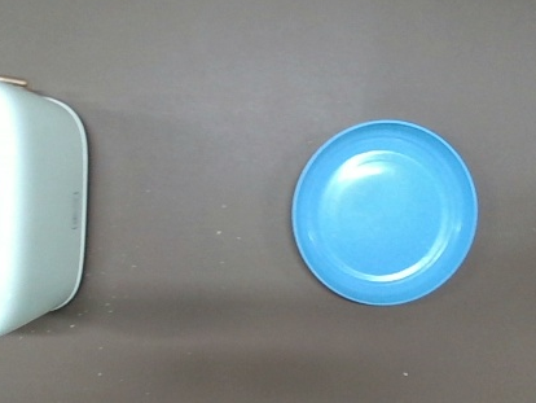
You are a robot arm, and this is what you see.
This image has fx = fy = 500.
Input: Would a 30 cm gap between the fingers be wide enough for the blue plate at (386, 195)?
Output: Yes
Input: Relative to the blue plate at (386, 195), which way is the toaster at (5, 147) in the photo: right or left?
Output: Left
